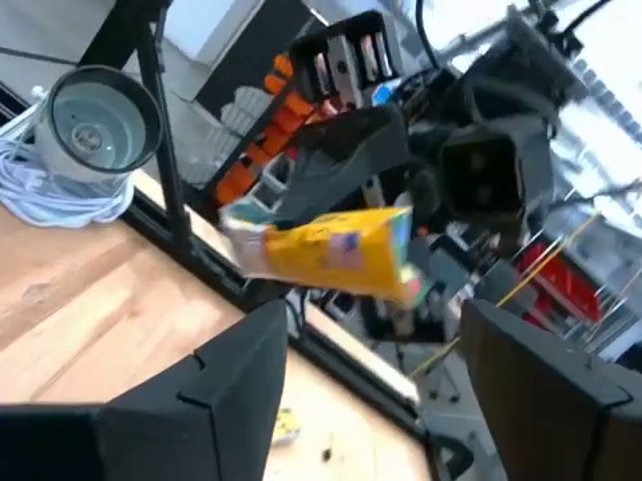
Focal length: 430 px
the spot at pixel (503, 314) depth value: 3.6 inches
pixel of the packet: (336, 250)
